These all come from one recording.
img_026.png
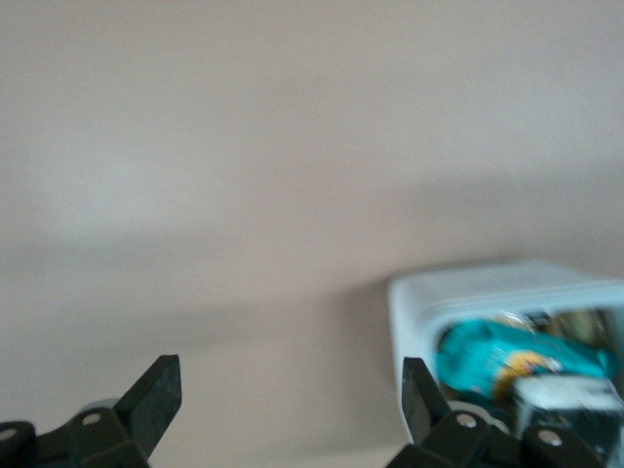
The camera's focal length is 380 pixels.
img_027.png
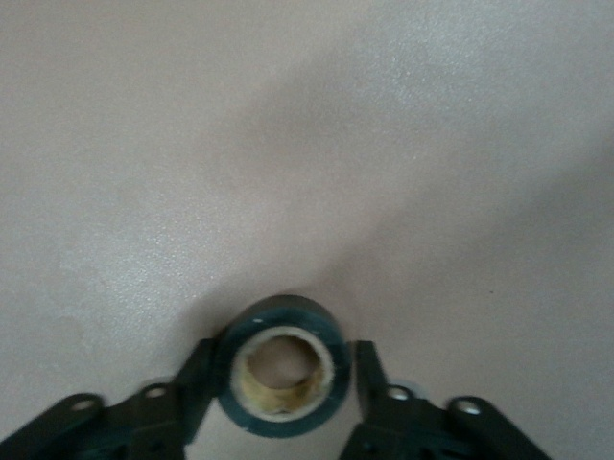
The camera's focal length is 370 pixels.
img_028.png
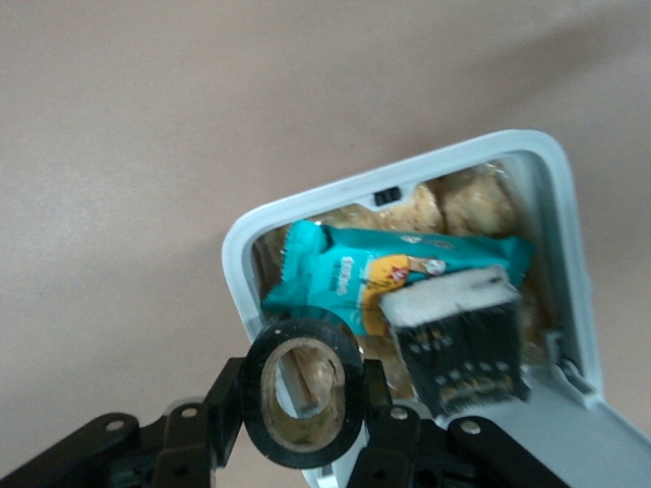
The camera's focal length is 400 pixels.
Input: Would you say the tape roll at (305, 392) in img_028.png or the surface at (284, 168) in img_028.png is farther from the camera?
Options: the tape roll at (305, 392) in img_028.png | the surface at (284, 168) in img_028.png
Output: the surface at (284, 168) in img_028.png
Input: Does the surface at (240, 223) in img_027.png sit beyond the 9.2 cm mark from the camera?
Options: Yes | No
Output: Yes
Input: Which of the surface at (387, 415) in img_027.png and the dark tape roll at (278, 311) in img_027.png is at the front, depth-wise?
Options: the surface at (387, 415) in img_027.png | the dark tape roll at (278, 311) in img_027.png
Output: the surface at (387, 415) in img_027.png
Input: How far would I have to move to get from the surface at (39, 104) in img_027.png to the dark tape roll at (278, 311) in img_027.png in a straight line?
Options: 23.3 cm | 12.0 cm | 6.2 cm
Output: 12.0 cm
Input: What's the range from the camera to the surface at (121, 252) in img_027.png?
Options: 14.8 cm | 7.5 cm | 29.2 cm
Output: 14.8 cm
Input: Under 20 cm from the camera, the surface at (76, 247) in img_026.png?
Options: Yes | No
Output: No
